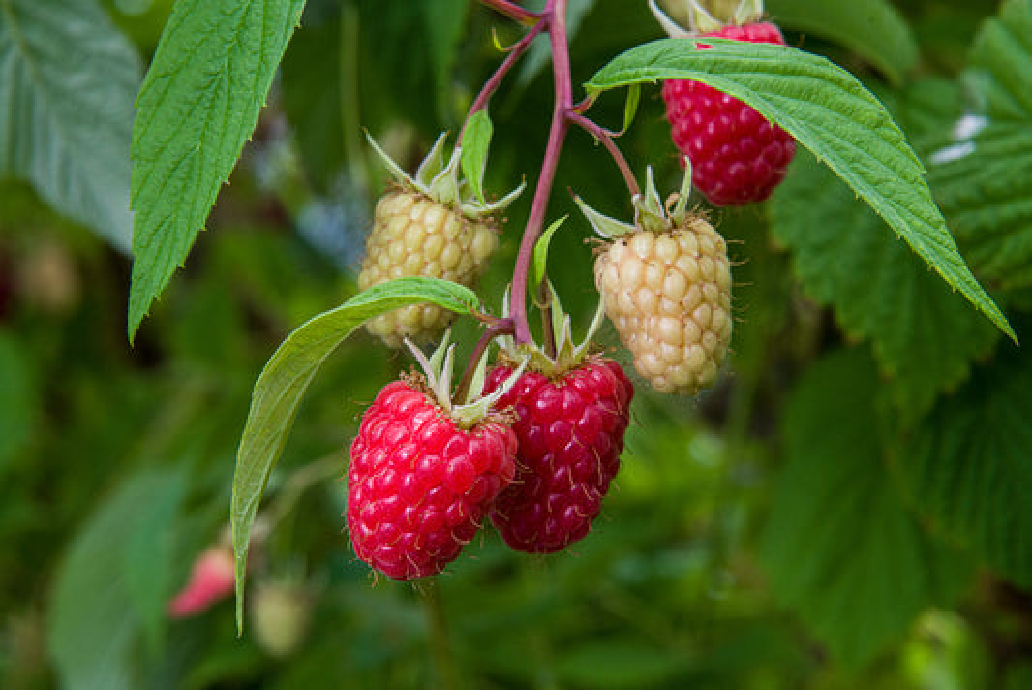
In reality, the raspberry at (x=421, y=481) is 2.1 centimeters wide.
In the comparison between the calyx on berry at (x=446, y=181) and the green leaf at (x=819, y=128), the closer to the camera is the green leaf.
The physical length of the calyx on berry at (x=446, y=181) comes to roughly 2.0 centimeters.
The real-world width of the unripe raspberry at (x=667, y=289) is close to 1.6 centimeters.
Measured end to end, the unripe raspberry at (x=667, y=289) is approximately 2.8 centimeters.
